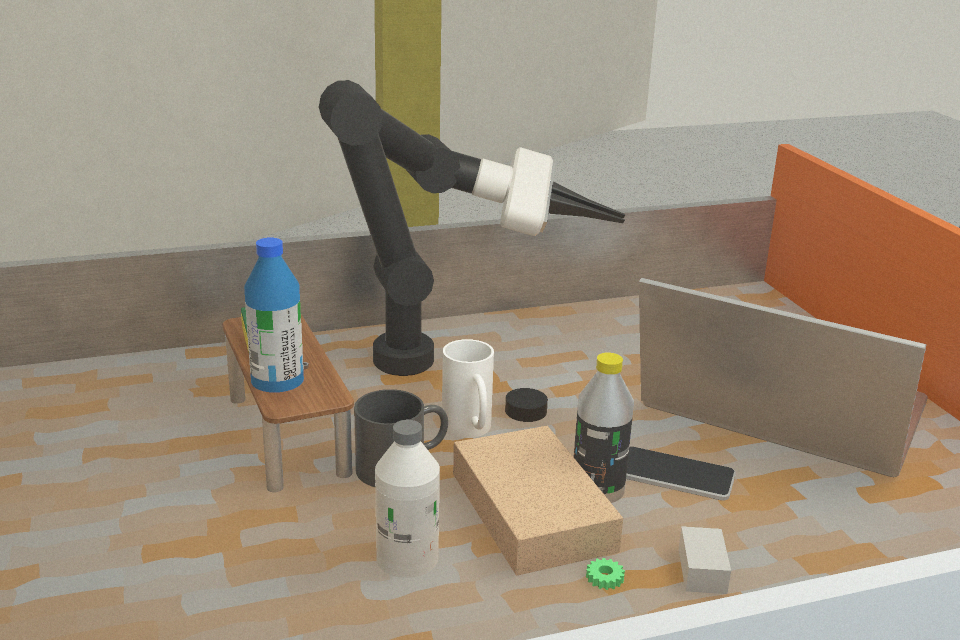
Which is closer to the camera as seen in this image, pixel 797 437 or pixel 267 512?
pixel 267 512

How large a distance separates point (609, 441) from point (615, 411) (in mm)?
40

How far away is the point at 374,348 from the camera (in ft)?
5.103

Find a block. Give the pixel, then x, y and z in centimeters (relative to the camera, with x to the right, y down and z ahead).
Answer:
(704,560), at (24.0, 25.7, 113.2)

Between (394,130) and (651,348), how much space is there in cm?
45.6

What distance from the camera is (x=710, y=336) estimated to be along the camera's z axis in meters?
1.348

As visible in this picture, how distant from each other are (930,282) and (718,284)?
0.435m

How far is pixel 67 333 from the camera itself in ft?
5.067

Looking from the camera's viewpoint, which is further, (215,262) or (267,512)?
(215,262)

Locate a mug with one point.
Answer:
(467, 387)

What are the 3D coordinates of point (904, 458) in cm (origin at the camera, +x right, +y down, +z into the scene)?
(54.8, 17.9, 136.7)

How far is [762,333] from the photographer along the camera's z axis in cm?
130.3

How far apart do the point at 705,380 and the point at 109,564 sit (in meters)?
0.767

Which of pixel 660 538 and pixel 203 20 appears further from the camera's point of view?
pixel 203 20

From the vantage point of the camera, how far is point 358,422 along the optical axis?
1.270 m

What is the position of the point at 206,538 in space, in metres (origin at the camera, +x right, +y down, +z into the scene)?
(-0.308, 0.246, 1.192)

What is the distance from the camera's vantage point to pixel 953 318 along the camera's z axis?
1467 millimetres

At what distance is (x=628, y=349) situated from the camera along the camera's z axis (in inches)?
64.81

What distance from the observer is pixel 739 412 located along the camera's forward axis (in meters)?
1.406
